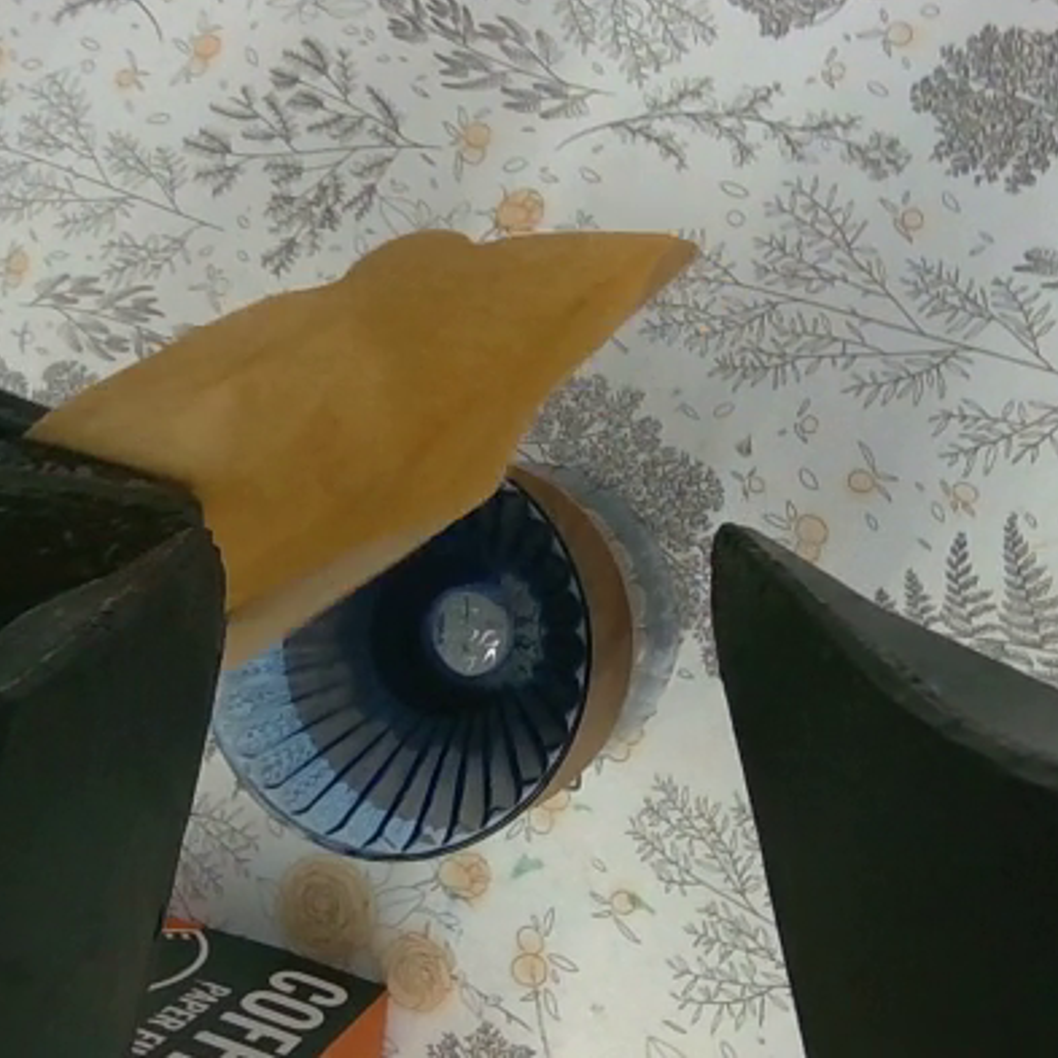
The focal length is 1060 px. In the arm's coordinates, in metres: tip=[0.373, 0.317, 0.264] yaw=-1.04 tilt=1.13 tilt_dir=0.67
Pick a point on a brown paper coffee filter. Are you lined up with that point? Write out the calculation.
Brown paper coffee filter: pixel (340, 418)
Going straight down, the gripper lands at: (584, 604)
Offset right in the picture ≈ -0.020 m
Offset up in the picture ≈ 0.023 m
Picture right, in the arm's axes = (cos(yaw), sin(yaw)) = (cos(-1.04), sin(-1.04)) = (0.506, -0.862)
Picture up, in the arm's axes = (-sin(yaw), cos(yaw)) = (0.862, 0.506)
Move = offset right × picture right + offset up × picture up = -0.020 × (0.506, -0.862) + 0.023 × (0.862, 0.506) = (0.010, 0.029) m
Target = tip + move = (0.373, 0.317) + (0.010, 0.029) = (0.383, 0.346) m
Distance to move = √(0.010² + 0.029²) = 0.031 m
Lined up (within 0.02 m)? 0.031 ≥ 0.02, so no
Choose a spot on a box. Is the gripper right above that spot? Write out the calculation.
Box: pixel (227, 997)
Going straight down, the gripper lands at: (584, 604)
Offset right in the picture ≈ -0.143 m
Offset up in the picture ≈ -0.119 m
Picture right, in the arm's axes = (cos(yaw), sin(yaw)) = (cos(-1.04), sin(-1.04)) = (0.506, -0.862)
Picture up, in the arm's axes = (-sin(yaw), cos(yaw)) = (0.862, 0.506)
Move = offset right × picture right + offset up × picture up = -0.143 × (0.506, -0.862) + (-0.119) × (0.862, 0.506) = (-0.175, 0.063) m
Target = tip + move = (0.373, 0.317) + (-0.175, 0.063) = (0.198, 0.380) m
Distance to move = √((-0.175)² + 0.063²) = 0.186 m
Lined up (within 0.02 m)? 0.186 ≥ 0.02, so no
